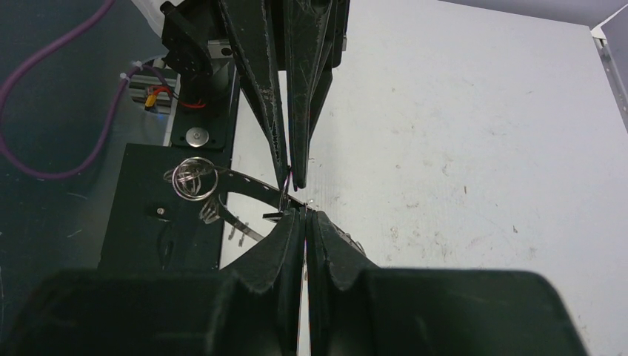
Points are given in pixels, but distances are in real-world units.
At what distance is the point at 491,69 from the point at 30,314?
0.69 meters

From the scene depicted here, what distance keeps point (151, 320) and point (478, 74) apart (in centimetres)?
65.8

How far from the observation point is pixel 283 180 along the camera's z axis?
0.15 meters

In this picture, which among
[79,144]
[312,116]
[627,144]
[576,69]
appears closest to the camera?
[312,116]

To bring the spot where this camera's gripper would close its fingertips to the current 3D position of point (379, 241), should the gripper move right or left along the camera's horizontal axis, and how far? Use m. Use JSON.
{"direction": "right", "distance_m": 0.094}

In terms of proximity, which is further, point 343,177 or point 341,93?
point 341,93

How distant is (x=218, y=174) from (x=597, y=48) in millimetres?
857

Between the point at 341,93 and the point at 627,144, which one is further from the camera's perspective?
the point at 627,144

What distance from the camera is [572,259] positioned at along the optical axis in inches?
18.68

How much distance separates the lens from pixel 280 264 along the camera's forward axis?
0.08m

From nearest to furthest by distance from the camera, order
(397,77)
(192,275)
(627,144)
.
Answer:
1. (192,275)
2. (397,77)
3. (627,144)

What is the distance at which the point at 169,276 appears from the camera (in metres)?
0.03

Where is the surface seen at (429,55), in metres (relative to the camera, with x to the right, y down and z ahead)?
(0.210, -0.215, 0.567)

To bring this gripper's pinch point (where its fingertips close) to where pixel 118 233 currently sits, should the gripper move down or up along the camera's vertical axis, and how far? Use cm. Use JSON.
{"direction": "down", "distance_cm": 4.8}

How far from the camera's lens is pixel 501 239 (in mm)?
465

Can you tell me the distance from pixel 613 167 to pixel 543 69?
0.21 meters

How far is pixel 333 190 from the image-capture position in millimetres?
444

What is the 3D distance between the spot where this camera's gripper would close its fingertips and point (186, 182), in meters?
0.08

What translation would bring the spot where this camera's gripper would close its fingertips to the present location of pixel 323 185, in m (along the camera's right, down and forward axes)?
(0.019, -0.008, 0.295)

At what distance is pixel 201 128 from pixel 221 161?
0.05m

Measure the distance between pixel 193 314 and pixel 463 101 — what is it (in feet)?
1.96

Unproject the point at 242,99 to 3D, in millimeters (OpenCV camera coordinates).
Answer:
(-101, -115, 471)

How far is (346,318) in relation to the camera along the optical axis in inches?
1.90

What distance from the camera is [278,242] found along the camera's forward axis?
3.96 inches

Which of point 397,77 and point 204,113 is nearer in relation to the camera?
point 204,113

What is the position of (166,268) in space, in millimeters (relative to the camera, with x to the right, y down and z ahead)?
(-167, 105, 368)

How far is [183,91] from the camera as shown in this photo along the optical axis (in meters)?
0.44
